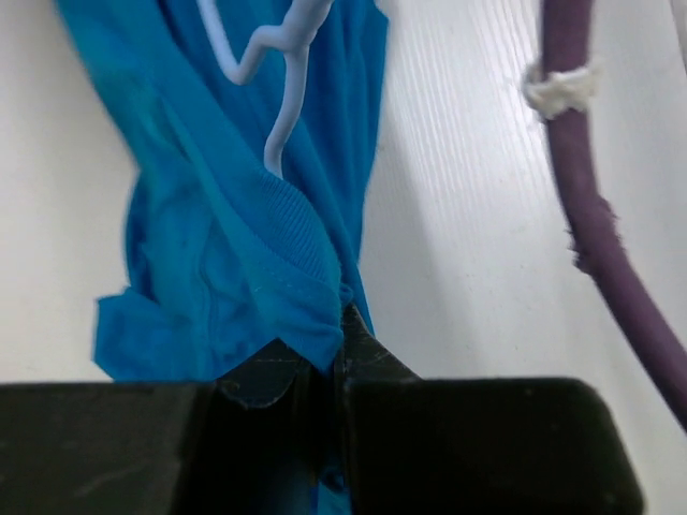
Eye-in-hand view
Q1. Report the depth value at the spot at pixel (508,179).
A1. 10.0 inches

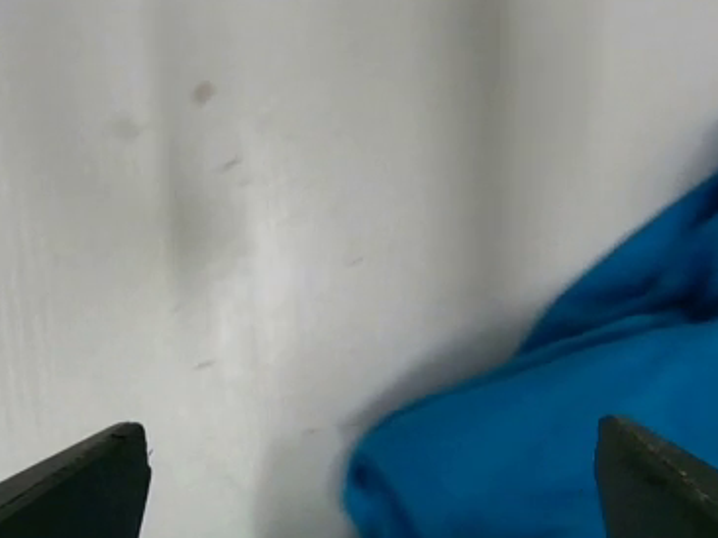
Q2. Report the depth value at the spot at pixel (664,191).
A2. 13.3 inches

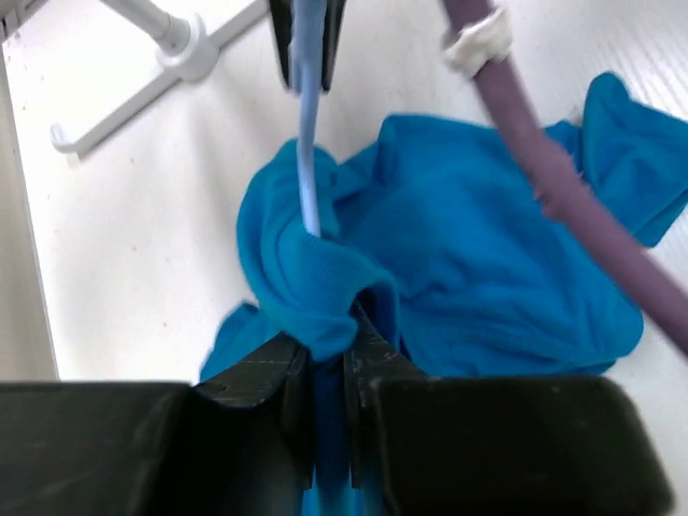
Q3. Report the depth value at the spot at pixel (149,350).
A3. 15.8 inches

